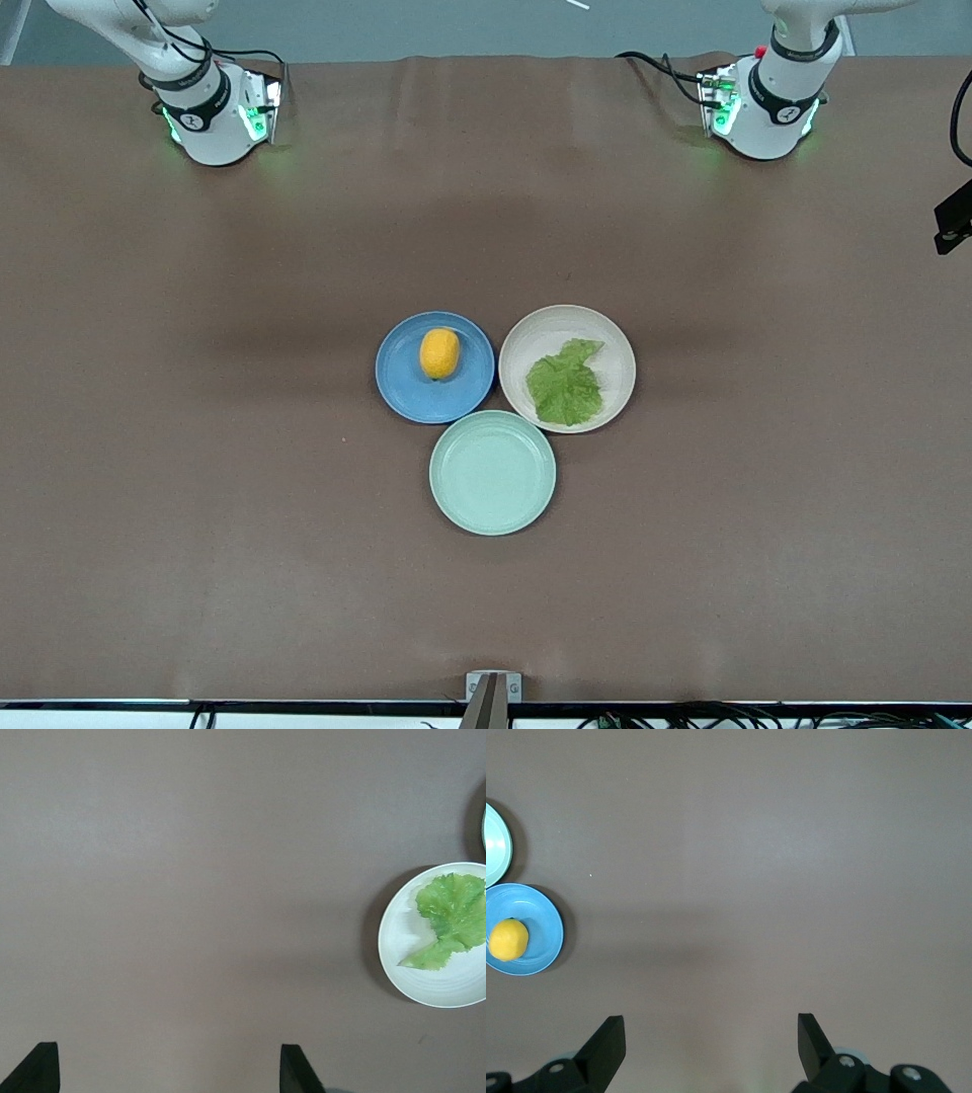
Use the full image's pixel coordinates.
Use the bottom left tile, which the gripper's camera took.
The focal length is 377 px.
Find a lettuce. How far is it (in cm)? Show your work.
Position in the image: (456, 919)
Edge pixels: (444, 966), (464, 875)
Apparent size = sqrt((464 - 444)^2 + (966 - 875)^2) = 93 px
True size: about 14.3 cm
Distance from the camera = focal length * true size / apparent size = 377 * 14.3 / 93 = 58.0 cm
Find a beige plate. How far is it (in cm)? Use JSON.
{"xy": [422, 979], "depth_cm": 59.2}
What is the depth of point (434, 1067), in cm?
62.6
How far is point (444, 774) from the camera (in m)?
0.55
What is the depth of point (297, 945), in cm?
60.7
